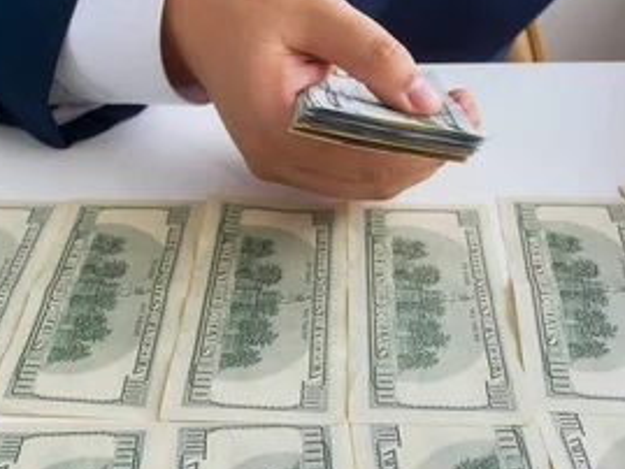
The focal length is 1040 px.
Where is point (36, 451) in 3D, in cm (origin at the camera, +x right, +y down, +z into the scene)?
(-12, 10, 46)

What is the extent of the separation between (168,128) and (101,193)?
0.09 meters

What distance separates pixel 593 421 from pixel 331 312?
148 mm

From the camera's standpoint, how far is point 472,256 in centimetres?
61

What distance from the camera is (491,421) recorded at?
1.59 feet

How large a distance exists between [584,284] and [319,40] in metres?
0.20

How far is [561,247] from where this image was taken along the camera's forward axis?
614mm

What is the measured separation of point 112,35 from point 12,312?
0.64 feet

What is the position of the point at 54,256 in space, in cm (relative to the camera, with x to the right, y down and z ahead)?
(-15, 1, 60)

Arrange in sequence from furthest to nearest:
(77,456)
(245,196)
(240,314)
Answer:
1. (245,196)
2. (240,314)
3. (77,456)

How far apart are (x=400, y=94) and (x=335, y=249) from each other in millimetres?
99

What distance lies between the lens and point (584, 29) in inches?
75.8

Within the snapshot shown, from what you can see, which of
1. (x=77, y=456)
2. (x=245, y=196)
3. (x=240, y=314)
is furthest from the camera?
(x=245, y=196)

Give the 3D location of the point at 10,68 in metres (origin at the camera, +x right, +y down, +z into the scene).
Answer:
(-0.20, -0.11, 0.68)

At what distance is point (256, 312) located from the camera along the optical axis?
1.84 ft

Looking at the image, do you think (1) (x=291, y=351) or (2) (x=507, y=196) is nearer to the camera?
(1) (x=291, y=351)

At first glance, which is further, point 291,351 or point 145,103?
point 145,103

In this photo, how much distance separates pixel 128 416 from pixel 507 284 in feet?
0.75

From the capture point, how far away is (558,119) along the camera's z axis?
0.75 metres

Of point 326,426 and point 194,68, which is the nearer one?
point 326,426

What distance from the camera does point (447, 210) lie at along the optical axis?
0.65m

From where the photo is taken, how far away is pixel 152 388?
0.50 metres

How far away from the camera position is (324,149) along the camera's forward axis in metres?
0.61
